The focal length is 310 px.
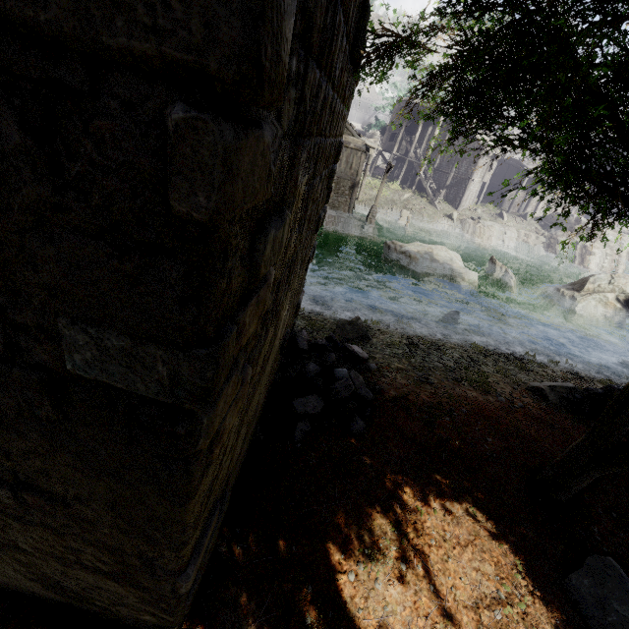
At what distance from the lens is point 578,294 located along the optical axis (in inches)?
791

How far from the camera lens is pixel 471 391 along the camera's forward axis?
28.8ft

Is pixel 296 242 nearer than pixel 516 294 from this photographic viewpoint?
Yes

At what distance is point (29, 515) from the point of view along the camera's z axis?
238cm

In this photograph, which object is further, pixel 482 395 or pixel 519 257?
pixel 519 257

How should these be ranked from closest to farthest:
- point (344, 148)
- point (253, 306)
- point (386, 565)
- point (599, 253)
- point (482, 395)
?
1. point (253, 306)
2. point (386, 565)
3. point (482, 395)
4. point (344, 148)
5. point (599, 253)

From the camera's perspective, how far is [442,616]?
4.04 metres

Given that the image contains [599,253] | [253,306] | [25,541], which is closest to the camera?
[253,306]

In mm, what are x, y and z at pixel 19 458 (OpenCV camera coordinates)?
(-1866, 910, 1987)

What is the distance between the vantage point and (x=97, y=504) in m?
2.14

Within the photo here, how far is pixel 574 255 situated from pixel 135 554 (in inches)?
1756

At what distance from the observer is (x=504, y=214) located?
36875mm

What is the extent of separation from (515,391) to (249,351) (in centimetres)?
967

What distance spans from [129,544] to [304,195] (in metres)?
3.28

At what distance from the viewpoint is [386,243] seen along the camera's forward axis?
22.5 m

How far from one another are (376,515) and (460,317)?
13.8 metres

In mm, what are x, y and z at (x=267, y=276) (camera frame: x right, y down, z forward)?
(-319, -259, 2152)

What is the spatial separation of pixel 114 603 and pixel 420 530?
13.3 feet

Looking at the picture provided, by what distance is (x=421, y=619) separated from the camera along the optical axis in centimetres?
398

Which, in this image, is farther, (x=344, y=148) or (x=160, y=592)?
(x=344, y=148)

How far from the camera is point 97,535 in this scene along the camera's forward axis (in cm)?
238

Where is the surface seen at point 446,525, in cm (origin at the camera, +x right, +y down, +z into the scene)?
(212, 339, 505)

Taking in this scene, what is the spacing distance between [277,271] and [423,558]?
4720mm
